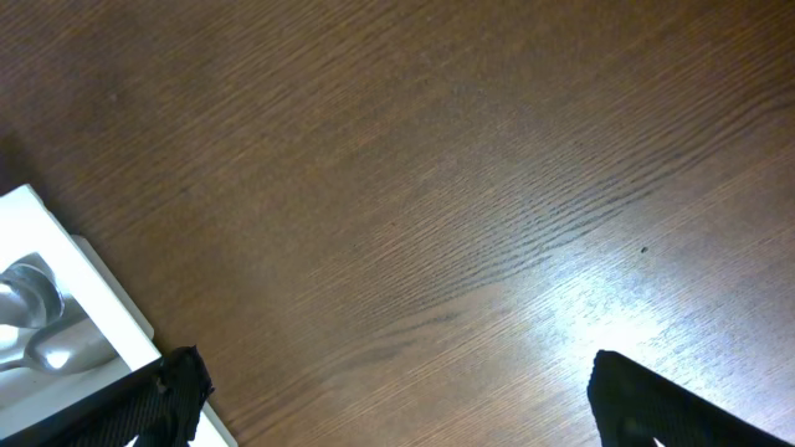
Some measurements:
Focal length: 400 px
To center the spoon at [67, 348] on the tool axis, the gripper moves 204 millimeters left and 104 millimeters down.
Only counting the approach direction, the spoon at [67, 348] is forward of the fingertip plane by 120 millimeters.
